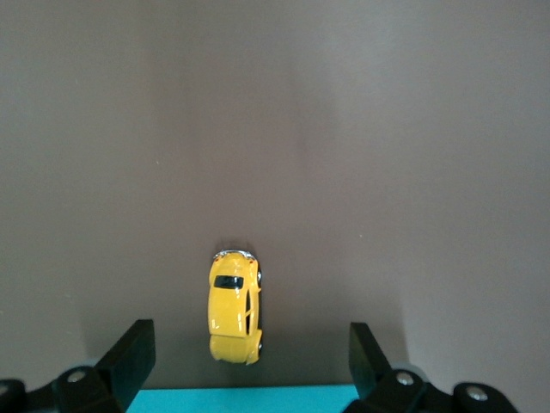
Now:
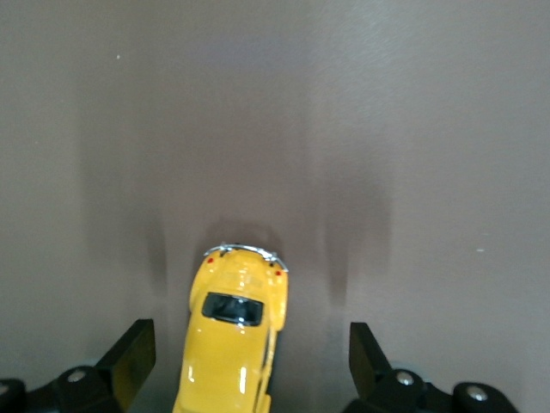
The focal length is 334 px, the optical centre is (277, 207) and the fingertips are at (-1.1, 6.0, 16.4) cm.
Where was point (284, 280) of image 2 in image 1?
[255, 265]
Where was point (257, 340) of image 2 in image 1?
[242, 296]
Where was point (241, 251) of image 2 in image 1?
[232, 253]
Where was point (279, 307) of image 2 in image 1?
[253, 279]
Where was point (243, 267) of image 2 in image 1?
[233, 261]
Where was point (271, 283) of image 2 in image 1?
[247, 267]
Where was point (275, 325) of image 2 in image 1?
[252, 288]
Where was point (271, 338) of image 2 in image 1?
[251, 294]
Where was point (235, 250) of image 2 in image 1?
[229, 253]
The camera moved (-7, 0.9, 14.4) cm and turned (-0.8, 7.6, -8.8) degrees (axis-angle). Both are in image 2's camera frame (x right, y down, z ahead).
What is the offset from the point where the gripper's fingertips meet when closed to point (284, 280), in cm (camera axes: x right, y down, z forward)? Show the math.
Same point in image 1: (255, 265)
Lens distortion: small
With the camera's turn undone = (255, 265) rotated by (0.8, -7.6, 8.8) degrees = (202, 254)
Disparity in x = 202 - 284 = -82 px
Pixels from centre = 202 - 277 = -75 px
Depth = (focal length * move right - pixels from centre * move ahead) / disparity = (334 * (-7) - (-75) * 14.4) / (-82) = (-2338 - (-1080)) / (-82) = -1258 / (-82) = 15.3 cm
Right of the camera = (x - centre x) * depth / focal length = (284 - 277) * 15.3 / 334 = 0.3 cm
Down from the camera = (y - centre y) * depth / focal length = (280 - 207) * 15.3 / 334 = 3.3 cm
Offset = (right, down, depth) - fingertips = (0.3, 3.3, 15.3) - (-1.1, 6.0, 16.4) = (1.4, -2.7, -1.1) cm
Between the fingers? no
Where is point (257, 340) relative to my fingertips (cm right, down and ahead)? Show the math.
Same point in image 1: (242, 296)
Lens distortion: small
With the camera's turn undone = (242, 296) rotated by (0.8, -7.6, 8.8) degrees = (183, 283)
Disparity in x = 183 - 257 = -74 px
Pixels from centre = 183 - 277 = -94 px
Depth = (focal length * move right - pixels from centre * move ahead) / disparity = (334 * (-7) - (-94) * 14.4) / (-74) = (-2338 - (-1353.6)) / (-74) = -984.4 / (-74) = 13.3 cm
Right of the camera = (x - centre x) * depth / focal length = (257 - 277) * 13.3 / 334 = -0.8 cm
Down from the camera = (y - centre y) * depth / focal length = (340 - 207) * 13.3 / 334 = 5.3 cm
Offset = (right, down, depth) - fingertips = (-0.8, 5.3, 13.3) - (-1.1, 6.0, 16.4) = (0.3, -0.7, -3.1) cm
Between the fingers? maybe
